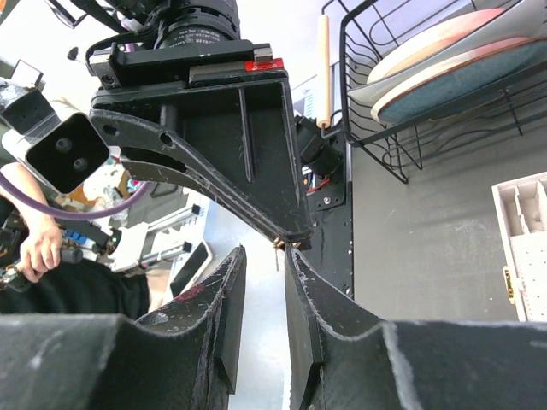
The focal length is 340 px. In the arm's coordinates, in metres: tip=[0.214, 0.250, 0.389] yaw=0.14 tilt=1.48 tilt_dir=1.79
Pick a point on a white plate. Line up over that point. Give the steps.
White plate: at (521, 20)
Going straight down, the gripper lands at: (480, 357)
Error right in the picture ≈ 0.165 m
Error up in the picture ≈ 0.269 m
Picture right, in the arm's axes = (cos(yaw), sin(yaw)) = (cos(0.14), sin(0.14)) = (0.990, 0.140)
Picture up, in the arm's axes = (-sin(yaw), cos(yaw)) = (-0.140, 0.990)
Move = error right × picture right + error up × picture up = 0.165 × (0.990, 0.140) + 0.269 × (-0.140, 0.990) = (0.126, 0.289) m
Target = tip + move = (0.214, 0.250) + (0.126, 0.289) = (0.340, 0.539) m
Distance to move = √(0.126² + 0.289²) = 0.315 m
Already lined up (within 0.02 m)? 0.315 ≥ 0.02, so no
